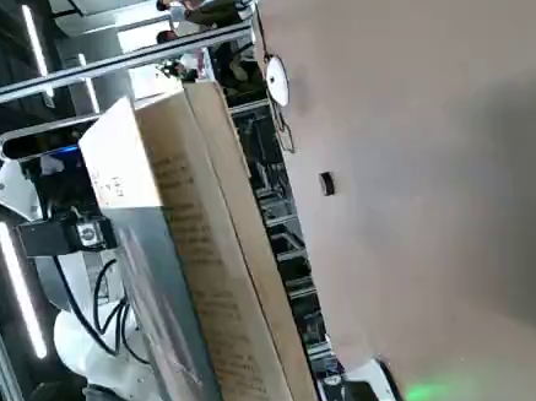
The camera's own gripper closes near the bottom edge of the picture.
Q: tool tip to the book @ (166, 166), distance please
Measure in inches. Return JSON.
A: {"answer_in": 4.8}
